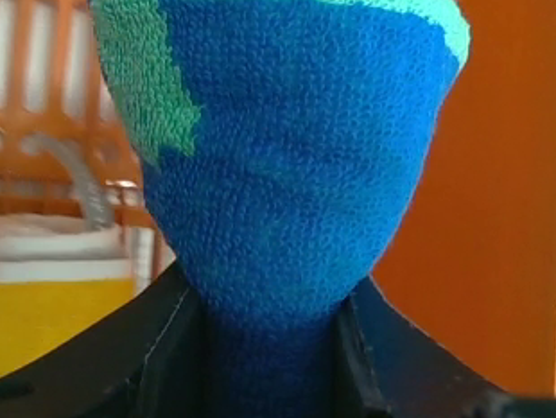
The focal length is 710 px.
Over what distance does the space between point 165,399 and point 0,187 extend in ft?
0.73

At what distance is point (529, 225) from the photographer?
0.733 feet

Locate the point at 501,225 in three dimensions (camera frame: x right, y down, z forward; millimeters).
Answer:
(75, 5, 234)

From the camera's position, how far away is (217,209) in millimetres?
108

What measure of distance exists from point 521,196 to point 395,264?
69 millimetres

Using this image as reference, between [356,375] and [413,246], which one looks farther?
[413,246]

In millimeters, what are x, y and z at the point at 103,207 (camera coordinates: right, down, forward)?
(-62, -1, 253)

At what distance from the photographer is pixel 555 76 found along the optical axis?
219mm

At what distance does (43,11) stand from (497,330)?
0.22m

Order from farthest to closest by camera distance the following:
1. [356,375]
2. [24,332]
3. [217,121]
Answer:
[24,332] → [217,121] → [356,375]

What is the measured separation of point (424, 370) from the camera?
8.3 cm

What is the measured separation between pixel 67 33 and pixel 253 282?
0.22 m

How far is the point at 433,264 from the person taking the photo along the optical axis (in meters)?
0.26

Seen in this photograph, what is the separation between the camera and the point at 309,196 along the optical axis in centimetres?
10.4

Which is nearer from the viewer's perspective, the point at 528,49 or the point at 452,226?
the point at 528,49

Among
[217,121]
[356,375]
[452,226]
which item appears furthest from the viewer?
[452,226]

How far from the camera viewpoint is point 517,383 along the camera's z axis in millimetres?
225

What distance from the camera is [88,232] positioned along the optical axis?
0.24 meters

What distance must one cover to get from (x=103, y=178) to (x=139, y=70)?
0.653 feet

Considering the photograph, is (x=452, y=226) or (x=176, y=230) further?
(x=452, y=226)

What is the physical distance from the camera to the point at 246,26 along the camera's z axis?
9.8 cm

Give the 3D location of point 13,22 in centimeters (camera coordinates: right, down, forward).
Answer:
(-10.7, -7.6, 28.5)
